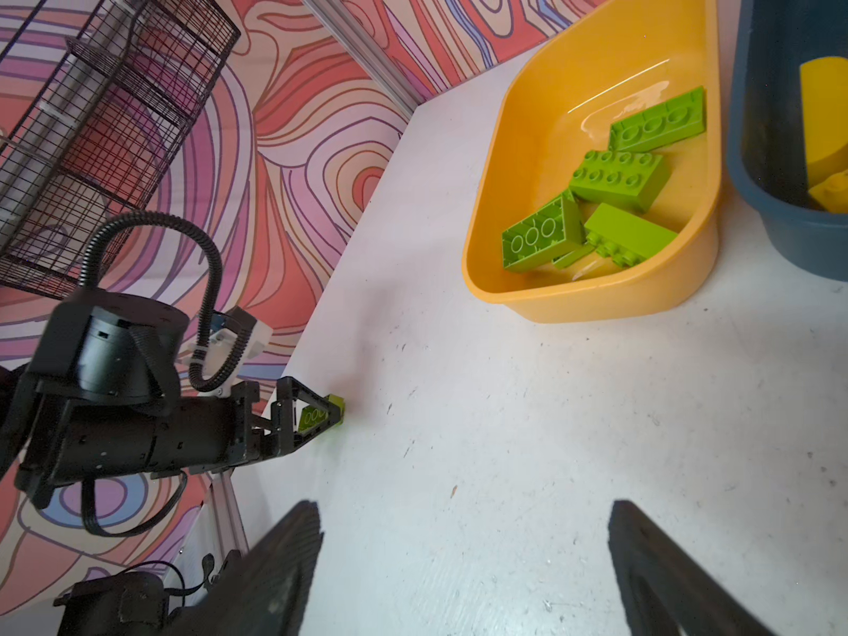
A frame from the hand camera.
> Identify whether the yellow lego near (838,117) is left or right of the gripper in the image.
right
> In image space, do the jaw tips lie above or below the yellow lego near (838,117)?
below
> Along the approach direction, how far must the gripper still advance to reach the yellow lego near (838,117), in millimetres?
around 128 millimetres
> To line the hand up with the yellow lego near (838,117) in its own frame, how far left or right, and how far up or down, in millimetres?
right by 183 millimetres and up by 90 millimetres
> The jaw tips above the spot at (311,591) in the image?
yes
